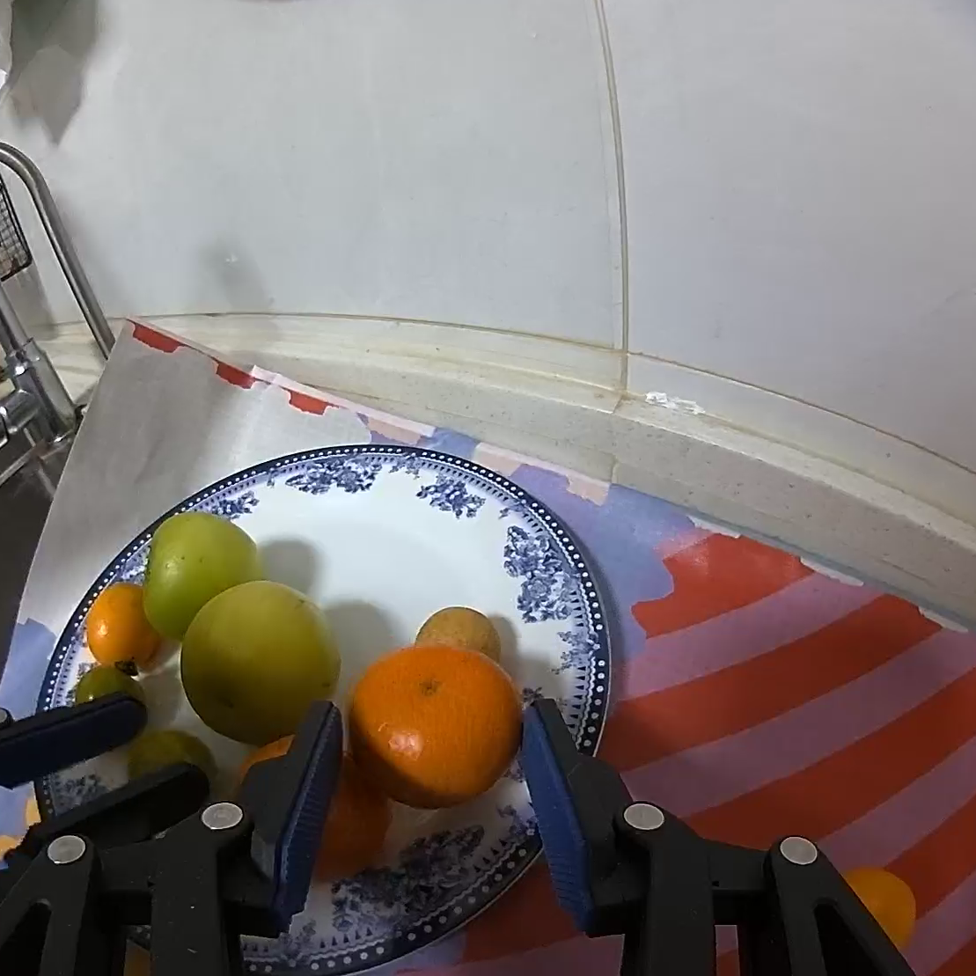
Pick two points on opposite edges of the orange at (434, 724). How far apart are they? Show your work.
True size ≈ 3.8 cm
Edges: (434, 644), (434, 809)
Apparent size = 809 − 644 = 165 px
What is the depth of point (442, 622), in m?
0.162
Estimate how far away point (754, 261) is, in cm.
12.7
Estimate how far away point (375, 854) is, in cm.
12.9
